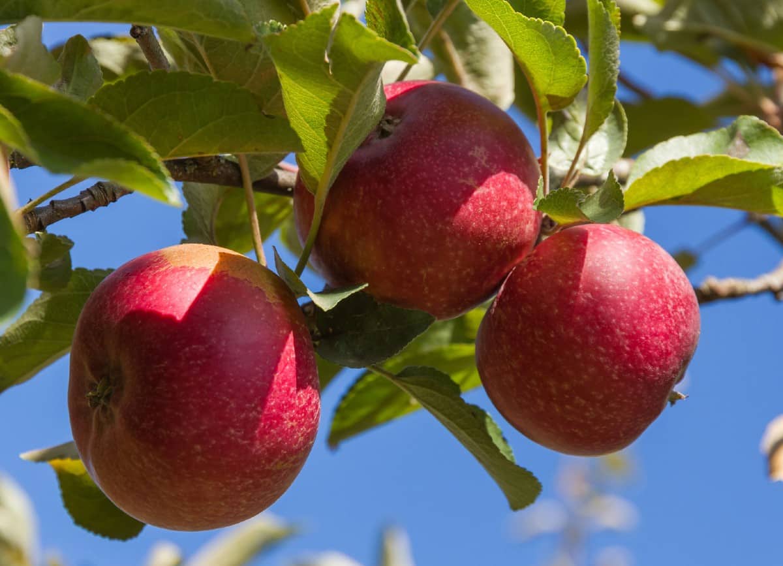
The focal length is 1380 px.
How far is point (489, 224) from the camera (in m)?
0.405
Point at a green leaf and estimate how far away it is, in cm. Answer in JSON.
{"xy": [193, 116], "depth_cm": 38.5}
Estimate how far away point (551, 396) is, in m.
0.407
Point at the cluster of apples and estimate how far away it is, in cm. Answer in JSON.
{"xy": [420, 246], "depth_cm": 39.9}
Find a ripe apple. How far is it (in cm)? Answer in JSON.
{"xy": [192, 388], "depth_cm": 37.0}
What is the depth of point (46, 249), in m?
0.420
